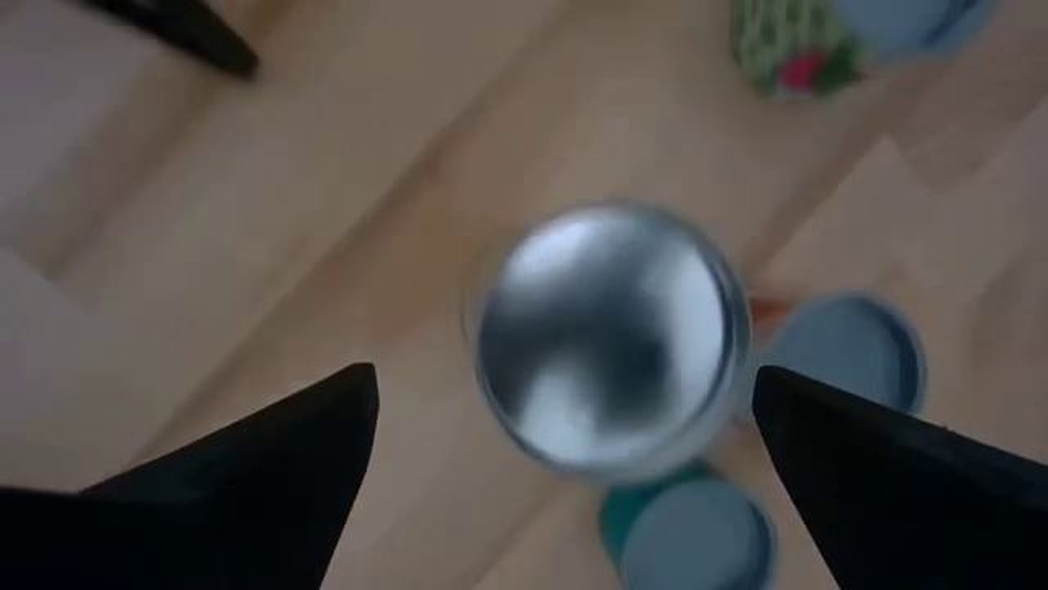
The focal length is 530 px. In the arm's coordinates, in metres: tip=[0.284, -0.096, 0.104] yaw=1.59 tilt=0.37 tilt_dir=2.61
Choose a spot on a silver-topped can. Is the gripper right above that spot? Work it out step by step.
Silver-topped can: at (606, 338)
Going straight down, the gripper lands at: (555, 377)
Error right in the image ≈ 0.012 m
Error up in the image ≈ 0.010 m
Image right, in the arm's axes = (cos(yaw), sin(yaw)) = (cos(1.59), sin(1.59)) = (-0.019, 1.000)
Image up, in the arm's axes = (-sin(yaw), cos(yaw)) = (-1.000, -0.019)
Move = error right × image right + error up × image up = 0.012 × (-0.019, 1.000) + 0.010 × (-1.000, -0.019) = (-0.010, 0.012) m
New position = tip + move = (0.284, -0.096) + (-0.010, 0.012) = (0.274, -0.084) m
Distance to move = √((-0.010)² + 0.012²) = 0.016 m
Lined up (within 0.02 m)? 0.016 < 0.02, so yes
